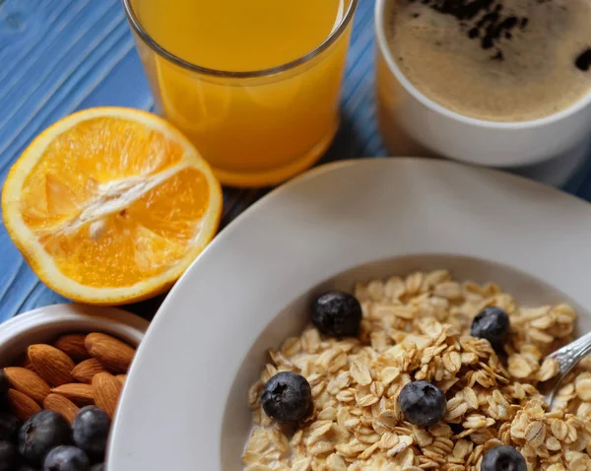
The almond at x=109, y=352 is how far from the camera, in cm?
40.7
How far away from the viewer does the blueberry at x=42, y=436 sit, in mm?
395
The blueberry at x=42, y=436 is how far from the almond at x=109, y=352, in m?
0.034
